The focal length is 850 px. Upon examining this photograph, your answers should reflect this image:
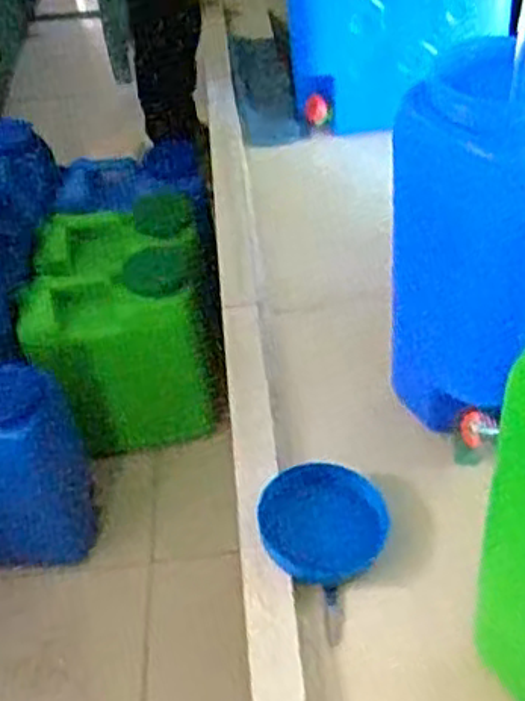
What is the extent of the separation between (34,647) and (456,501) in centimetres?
97.6

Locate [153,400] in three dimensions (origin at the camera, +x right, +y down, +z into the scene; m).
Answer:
(-0.222, 0.101, 1.759)

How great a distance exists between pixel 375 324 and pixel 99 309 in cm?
72.8

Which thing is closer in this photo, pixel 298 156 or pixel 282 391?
pixel 282 391

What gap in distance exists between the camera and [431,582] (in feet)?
2.869

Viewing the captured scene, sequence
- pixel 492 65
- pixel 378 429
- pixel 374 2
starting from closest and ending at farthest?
1. pixel 492 65
2. pixel 378 429
3. pixel 374 2

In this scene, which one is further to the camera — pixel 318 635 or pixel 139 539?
pixel 139 539

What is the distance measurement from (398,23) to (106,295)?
73.5cm

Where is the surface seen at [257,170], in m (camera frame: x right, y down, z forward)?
(-0.008, -0.295, 1.383)

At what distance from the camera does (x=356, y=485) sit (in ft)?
2.806

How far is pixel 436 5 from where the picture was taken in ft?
4.298

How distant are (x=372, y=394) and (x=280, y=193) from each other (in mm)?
409

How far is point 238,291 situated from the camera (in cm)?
117.4

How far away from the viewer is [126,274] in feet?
5.449

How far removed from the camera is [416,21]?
52.71 inches

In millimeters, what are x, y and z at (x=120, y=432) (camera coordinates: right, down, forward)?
(-291, 167, 1776)

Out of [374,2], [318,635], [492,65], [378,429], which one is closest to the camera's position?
[492,65]

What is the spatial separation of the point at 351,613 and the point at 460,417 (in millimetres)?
226

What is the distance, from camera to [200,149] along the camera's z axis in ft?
5.723

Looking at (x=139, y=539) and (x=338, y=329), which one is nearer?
(x=338, y=329)

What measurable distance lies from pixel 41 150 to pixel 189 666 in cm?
111.1

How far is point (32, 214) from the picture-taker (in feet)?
6.275

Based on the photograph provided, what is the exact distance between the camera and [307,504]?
0.852 metres
